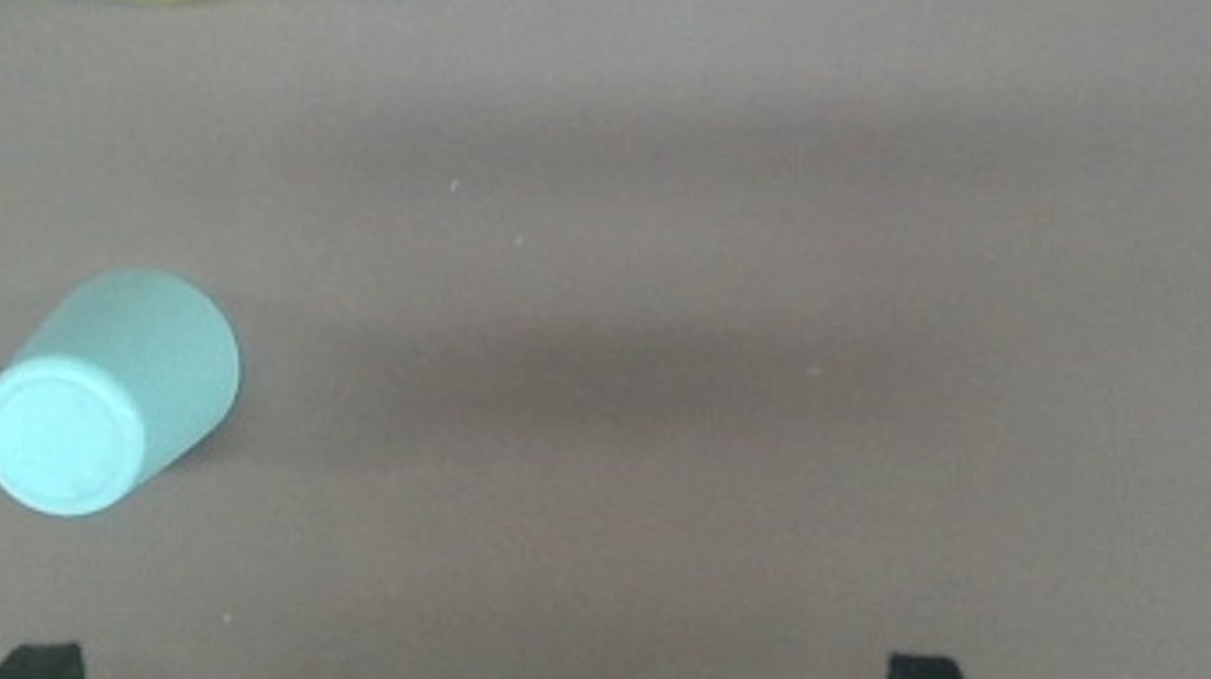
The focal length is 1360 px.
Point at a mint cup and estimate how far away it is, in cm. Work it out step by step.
Pixel: (127, 376)
Edge pixels: (10, 493), (206, 297)
Size in pixels = √((206 - 10)² + (493 - 297)²) = 277 px
Physical size ≈ 9.9 cm
Depth = focal length · physical size / size in pixels = 1360 · 9.9 / 277 = 48.6 cm
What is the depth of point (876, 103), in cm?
50.1
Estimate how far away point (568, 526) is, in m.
0.54
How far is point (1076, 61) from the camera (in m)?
0.50
